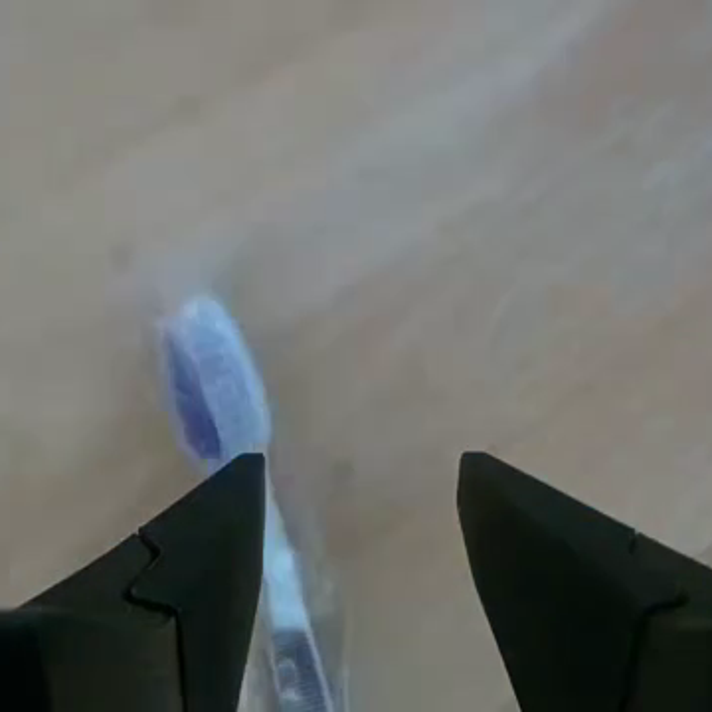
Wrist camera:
the toothbrush position wrt fingertips: 2.8 cm left, 1.1 cm up, 2.4 cm forward
